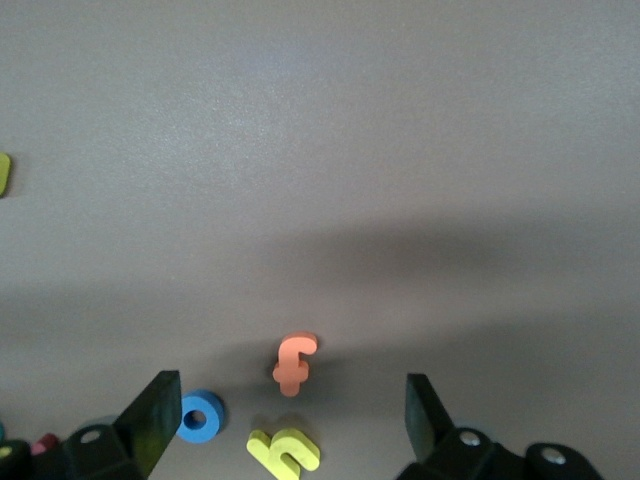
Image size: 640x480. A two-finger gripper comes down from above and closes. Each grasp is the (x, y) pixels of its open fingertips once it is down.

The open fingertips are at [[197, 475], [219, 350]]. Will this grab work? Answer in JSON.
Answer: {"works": true}

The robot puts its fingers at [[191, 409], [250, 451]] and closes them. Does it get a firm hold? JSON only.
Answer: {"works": false, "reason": "finger_hits_object"}

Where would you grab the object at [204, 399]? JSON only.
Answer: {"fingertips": [[196, 476], [220, 349]]}

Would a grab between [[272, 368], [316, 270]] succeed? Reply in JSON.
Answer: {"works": false, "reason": "slips"}

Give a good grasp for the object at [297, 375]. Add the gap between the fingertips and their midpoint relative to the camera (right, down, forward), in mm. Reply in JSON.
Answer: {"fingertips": [[255, 345], [329, 374]], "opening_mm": 39, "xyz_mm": [-15, 58, 191]}

